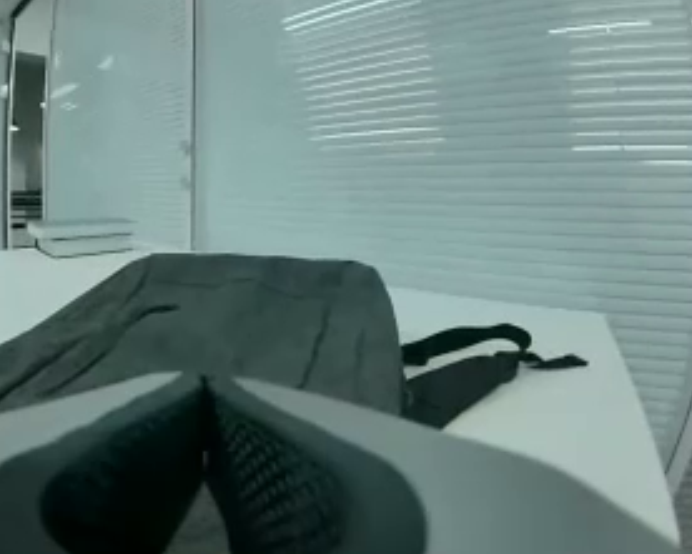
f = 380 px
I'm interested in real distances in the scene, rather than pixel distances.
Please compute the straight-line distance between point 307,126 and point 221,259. about 45.3 cm
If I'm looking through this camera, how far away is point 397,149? about 69.8 cm
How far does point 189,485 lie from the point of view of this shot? about 10.0 cm
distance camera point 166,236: about 102.1 cm
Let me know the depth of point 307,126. about 76.6 cm
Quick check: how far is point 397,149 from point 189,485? about 68.1 cm
